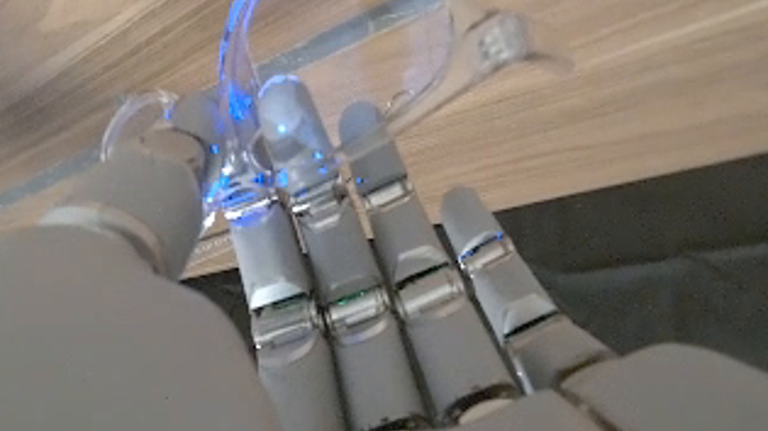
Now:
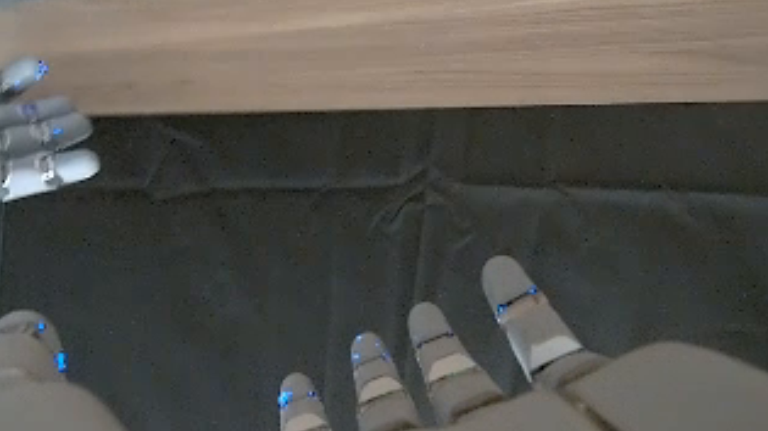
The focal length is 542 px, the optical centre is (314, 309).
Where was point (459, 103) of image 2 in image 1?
[545, 197]
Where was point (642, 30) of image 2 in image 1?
[765, 56]
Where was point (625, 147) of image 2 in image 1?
[751, 201]
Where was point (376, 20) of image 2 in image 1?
[465, 108]
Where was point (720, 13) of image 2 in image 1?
out of view
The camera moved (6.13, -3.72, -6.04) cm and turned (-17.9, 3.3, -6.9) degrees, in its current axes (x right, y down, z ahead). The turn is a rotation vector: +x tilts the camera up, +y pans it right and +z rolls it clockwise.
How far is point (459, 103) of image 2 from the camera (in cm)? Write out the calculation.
Same point in image 1: (545, 197)
Lens distortion: small, but non-square pixels can throw off triangulation
Depth by eye ≈ 50.9 cm
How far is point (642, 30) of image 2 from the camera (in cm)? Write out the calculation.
Same point in image 1: (765, 56)
Lens distortion: small, but non-square pixels can throw off triangulation
Depth by eye ≈ 34.3 cm
